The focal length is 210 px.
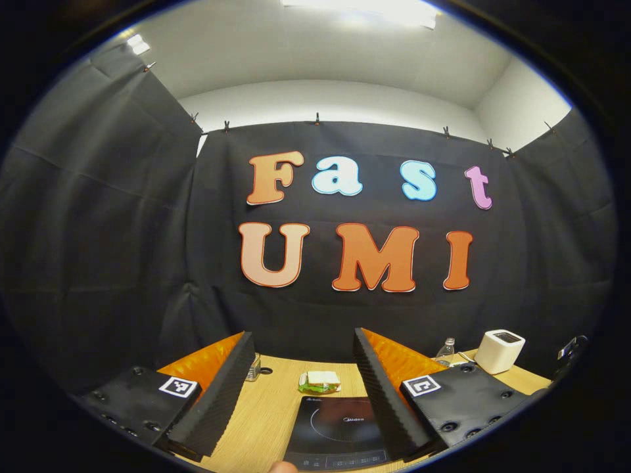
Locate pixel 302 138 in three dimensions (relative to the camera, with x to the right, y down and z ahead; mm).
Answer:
(-65, -617, 1054)

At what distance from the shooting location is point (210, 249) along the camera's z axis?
0.929 m

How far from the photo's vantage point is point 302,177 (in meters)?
0.988

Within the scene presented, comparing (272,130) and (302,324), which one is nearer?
(302,324)

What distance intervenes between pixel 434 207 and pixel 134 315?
1364 mm

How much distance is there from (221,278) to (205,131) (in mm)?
1090

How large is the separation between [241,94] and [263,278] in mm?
2601

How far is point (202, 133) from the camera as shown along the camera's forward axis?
3.444 ft

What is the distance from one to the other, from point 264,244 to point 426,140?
111.7cm

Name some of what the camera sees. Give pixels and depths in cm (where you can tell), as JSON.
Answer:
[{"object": "cooktop", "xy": [338, 430]}, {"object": "sandwich", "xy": [321, 381], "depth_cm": 50.6}]

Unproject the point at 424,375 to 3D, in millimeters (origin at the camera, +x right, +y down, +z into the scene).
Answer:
(56, 76, 70)

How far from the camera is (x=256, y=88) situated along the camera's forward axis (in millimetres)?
1963

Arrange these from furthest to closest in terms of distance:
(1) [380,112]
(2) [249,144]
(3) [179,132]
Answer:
(1) [380,112]
(2) [249,144]
(3) [179,132]

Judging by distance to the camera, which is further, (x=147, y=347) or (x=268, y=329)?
(x=268, y=329)

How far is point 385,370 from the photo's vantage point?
85mm

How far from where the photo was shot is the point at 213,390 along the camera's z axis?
0.061m

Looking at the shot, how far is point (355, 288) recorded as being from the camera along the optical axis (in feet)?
2.765

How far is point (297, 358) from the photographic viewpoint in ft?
2.617
